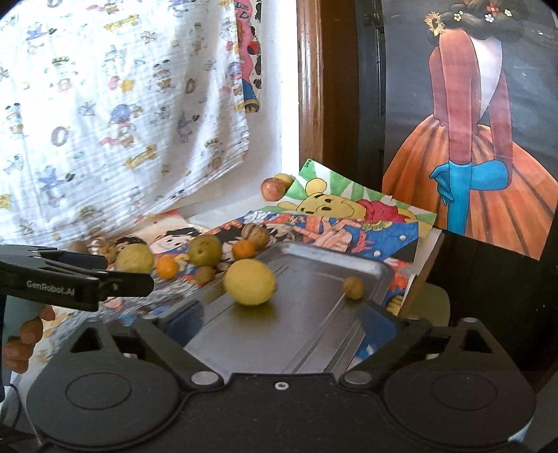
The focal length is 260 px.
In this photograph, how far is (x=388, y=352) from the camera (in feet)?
0.215

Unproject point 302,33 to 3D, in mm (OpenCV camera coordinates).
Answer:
(56, -567, 545)

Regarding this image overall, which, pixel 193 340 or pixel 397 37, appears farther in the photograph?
pixel 397 37

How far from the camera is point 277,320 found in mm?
286

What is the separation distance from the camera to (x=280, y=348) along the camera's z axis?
247 mm

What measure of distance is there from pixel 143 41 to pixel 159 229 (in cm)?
39.7

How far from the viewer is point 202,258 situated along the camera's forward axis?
1.167 ft

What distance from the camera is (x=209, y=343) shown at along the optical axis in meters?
0.254

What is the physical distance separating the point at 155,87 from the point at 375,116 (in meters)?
0.651

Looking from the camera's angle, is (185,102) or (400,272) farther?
(185,102)

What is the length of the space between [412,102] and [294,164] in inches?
16.44

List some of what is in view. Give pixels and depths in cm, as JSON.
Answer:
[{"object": "red apple", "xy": [273, 188], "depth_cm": 65.5}, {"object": "potato-like yellow fruit", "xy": [134, 258], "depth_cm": 33.3}, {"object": "grey metal tray", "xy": [314, 254], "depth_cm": 41.0}, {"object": "kiwi", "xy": [204, 274], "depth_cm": 34.3}, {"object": "green apple", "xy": [205, 250], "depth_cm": 35.6}, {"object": "small brown nut", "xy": [353, 288], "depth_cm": 30.4}]

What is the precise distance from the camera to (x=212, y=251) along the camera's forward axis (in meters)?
0.364

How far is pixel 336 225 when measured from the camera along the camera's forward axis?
46.2 cm

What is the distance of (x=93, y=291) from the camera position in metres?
0.127

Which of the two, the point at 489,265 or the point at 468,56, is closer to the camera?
the point at 468,56

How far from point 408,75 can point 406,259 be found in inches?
24.18

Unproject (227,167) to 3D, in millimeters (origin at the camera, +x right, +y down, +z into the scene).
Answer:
(-130, -173, 596)
